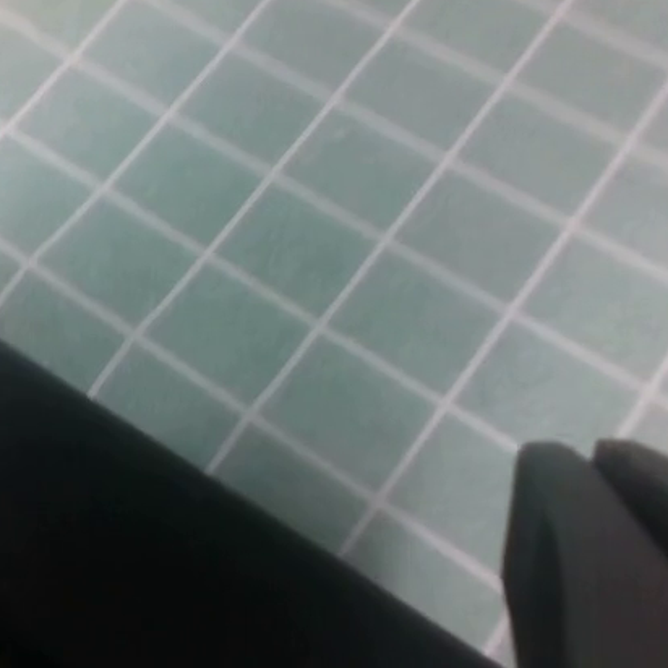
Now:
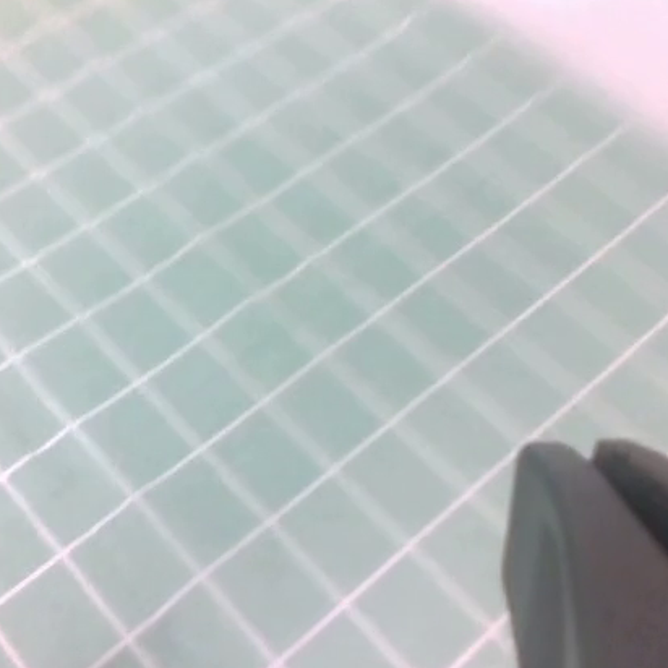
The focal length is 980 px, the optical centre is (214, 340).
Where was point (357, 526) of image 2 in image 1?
[206, 170]
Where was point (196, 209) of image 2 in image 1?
out of view
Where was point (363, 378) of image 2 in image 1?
[191, 0]
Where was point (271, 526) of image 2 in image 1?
[104, 194]
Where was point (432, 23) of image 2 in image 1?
out of view
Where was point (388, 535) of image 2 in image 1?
[244, 172]
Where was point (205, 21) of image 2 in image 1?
out of view
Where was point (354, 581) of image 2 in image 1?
[211, 232]
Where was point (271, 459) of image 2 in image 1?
[92, 120]
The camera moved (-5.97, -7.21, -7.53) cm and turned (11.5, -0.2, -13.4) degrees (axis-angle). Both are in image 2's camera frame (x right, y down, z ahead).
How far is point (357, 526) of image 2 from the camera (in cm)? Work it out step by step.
Same point in image 1: (206, 170)
Lens distortion: small
Without the rotation = (206, 170) rotated by (-11.5, 0.2, 13.4) degrees = (226, 370)
Shift in y = 370 − 526 = -156 px
Pixels from centre = 370 − 340 = 30 px
Depth = (focal length × move down − pixels from centre × move ahead) / shift = (980 × (-7.21) − 30 × (-7.53)) / (-156) = (-7065.8 − (-225.9)) / (-156) = -6839.9 / (-156) = 43.8 cm
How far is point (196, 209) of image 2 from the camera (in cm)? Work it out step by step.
Same point in image 1: out of view, so can't triangulate
Depth ≈ 54.9 cm
